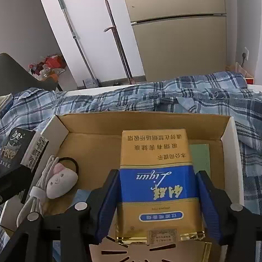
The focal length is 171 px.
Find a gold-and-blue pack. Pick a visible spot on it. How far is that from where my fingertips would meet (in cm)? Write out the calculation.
Where the fingertips would meet: pixel (157, 177), depth ≈ 12.9 cm
Gold-and-blue pack: pixel (156, 181), depth ≈ 11.3 cm
Ahead = object depth - fingertip depth = 11.3 - 12.9 = -1.6 cm
Right of the fingertips ≈ -0.1 cm
Down from the fingertips ≈ -0.2 cm
Distance = √(ahead² + right² + down²) = √((-1.6)² + (-0.1)² + (-0.2)²) = 1.6 cm
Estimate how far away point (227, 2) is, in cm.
100.5
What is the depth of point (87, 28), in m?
1.258
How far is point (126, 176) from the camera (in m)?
0.114
